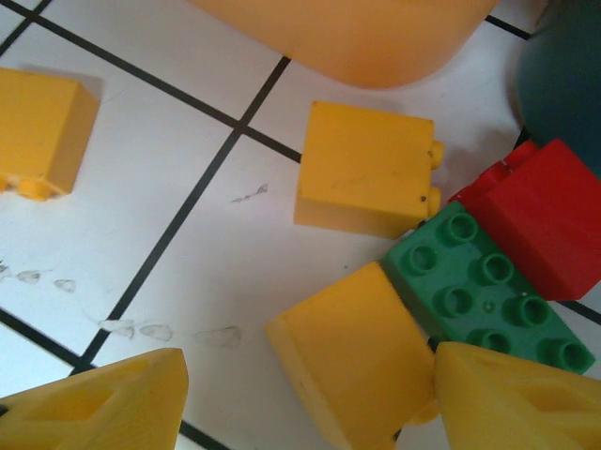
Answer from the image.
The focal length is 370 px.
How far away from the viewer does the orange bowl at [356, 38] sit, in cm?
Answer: 11.5
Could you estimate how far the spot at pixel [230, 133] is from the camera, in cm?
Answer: 14.3
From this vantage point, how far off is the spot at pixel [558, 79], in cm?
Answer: 11.8
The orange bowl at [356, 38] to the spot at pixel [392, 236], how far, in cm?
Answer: 6.6
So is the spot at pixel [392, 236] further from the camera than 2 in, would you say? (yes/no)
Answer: yes
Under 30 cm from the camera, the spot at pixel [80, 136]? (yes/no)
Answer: yes
